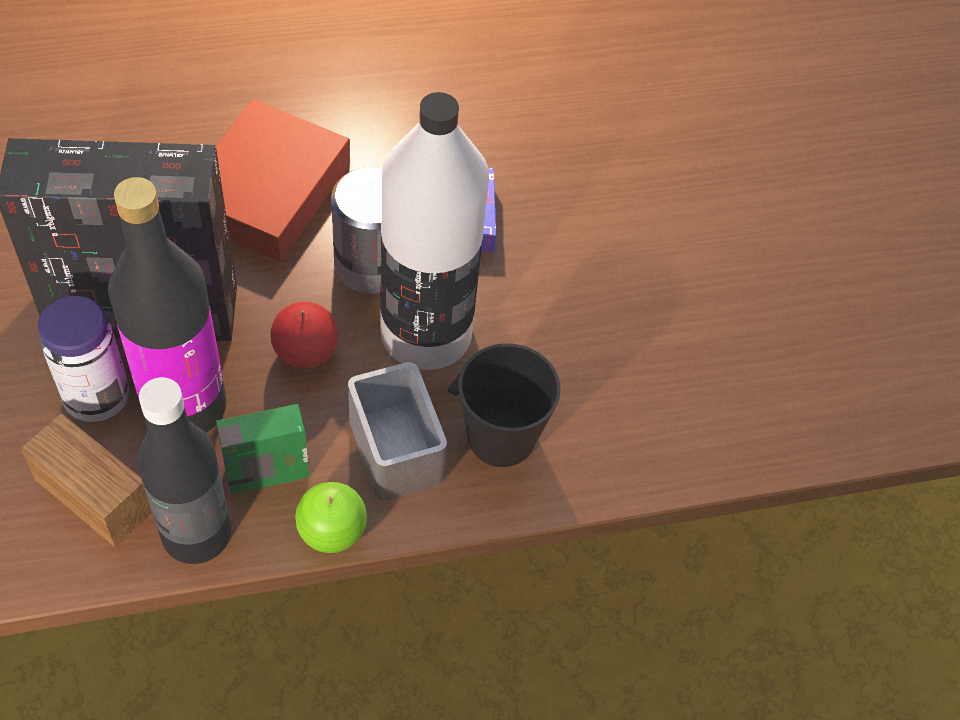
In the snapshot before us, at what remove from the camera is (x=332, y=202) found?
1.231 metres

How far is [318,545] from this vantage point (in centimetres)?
112.8

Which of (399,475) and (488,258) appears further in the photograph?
(488,258)

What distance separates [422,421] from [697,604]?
2.826ft

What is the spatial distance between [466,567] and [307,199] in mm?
783

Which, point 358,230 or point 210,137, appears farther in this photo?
point 210,137

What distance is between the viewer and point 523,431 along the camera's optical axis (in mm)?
1137

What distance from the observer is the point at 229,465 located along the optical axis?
1.138 m

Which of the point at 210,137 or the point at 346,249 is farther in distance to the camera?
the point at 210,137

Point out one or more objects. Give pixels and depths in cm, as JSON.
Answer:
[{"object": "box", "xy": [263, 448], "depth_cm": 113.0}]

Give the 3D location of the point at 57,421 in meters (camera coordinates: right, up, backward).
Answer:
(-0.361, -0.053, -1.146)

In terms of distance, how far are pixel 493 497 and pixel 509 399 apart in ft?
0.309

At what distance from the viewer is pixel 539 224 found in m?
1.369

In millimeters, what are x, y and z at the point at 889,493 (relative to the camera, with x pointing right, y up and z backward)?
(625, -204, -2048)

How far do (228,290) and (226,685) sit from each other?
782 millimetres

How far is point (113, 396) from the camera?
3.904ft

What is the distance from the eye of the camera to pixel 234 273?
1278mm

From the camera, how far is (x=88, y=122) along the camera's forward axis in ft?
4.599
